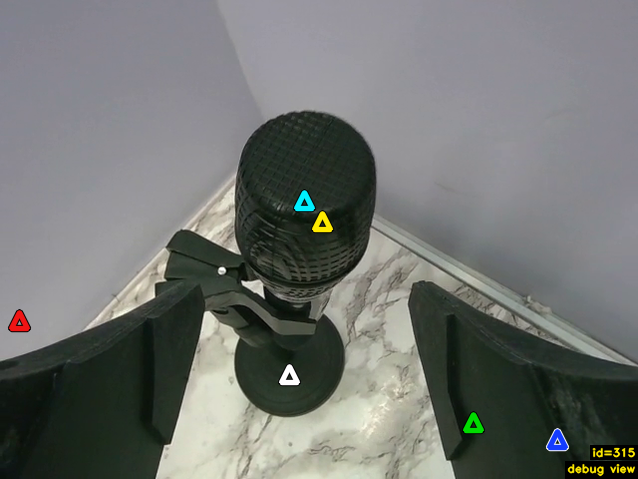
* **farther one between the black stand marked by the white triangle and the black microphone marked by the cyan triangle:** The black stand.
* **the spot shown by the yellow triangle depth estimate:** 9.7 cm.
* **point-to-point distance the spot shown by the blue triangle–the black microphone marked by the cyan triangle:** 6.8 cm.
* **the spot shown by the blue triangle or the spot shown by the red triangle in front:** The spot shown by the blue triangle.
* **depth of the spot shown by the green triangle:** 9.2 cm.
